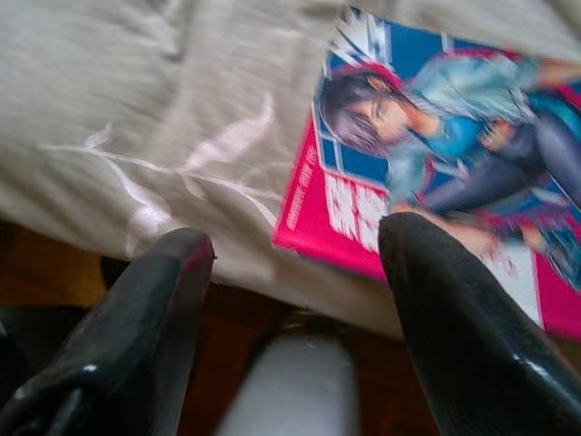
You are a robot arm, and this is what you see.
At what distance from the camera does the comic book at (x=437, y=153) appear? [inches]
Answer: About 8.3 in.
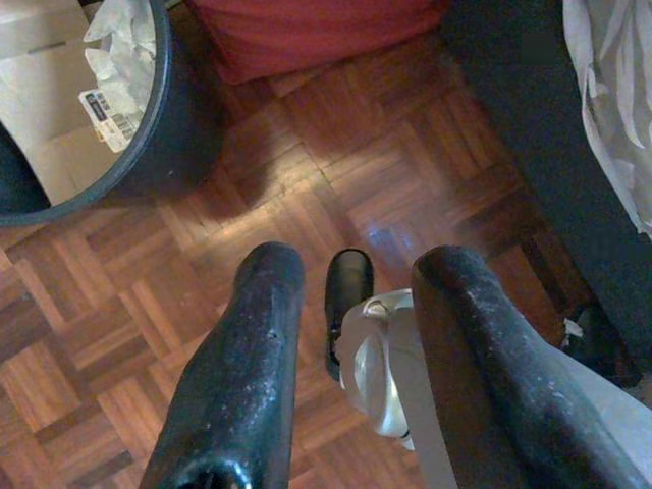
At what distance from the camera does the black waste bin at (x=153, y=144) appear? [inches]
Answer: About 14.3 in.
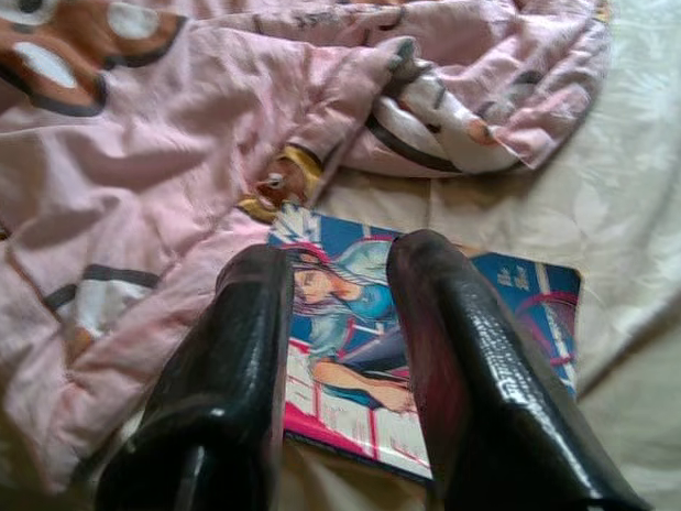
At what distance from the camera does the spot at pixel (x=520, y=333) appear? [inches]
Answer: About 2.6 in.
